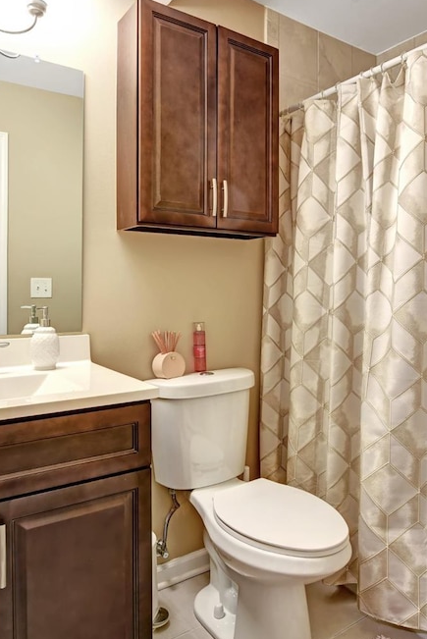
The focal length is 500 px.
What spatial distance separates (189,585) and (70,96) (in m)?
1.89

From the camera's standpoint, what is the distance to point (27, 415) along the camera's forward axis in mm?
1129

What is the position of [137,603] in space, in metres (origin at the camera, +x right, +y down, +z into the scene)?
(-0.19, 0.73, 1.32)

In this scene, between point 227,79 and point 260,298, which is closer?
point 227,79

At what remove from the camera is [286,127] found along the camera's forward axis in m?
2.17

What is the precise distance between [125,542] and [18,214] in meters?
1.05

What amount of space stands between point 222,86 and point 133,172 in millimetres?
475

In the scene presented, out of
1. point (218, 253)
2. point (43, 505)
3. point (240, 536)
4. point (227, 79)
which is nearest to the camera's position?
point (43, 505)

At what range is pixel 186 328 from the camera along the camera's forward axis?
2.03 metres

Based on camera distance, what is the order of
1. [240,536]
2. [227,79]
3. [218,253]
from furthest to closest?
[218,253], [227,79], [240,536]

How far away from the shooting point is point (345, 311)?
1901 mm

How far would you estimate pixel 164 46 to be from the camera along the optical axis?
165 centimetres

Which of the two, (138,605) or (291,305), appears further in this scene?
(291,305)

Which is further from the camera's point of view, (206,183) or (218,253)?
(218,253)

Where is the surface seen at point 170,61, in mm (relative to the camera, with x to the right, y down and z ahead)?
(-147, -880, 1664)

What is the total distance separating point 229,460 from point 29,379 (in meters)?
0.80

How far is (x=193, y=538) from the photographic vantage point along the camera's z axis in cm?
209

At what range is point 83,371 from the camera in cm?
158

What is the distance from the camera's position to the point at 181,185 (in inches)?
67.0

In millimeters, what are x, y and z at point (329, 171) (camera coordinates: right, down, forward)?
(471, -605, 1992)

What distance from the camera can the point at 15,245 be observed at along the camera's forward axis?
5.32 ft

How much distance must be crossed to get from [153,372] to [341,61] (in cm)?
181

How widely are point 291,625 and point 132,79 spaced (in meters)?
1.82
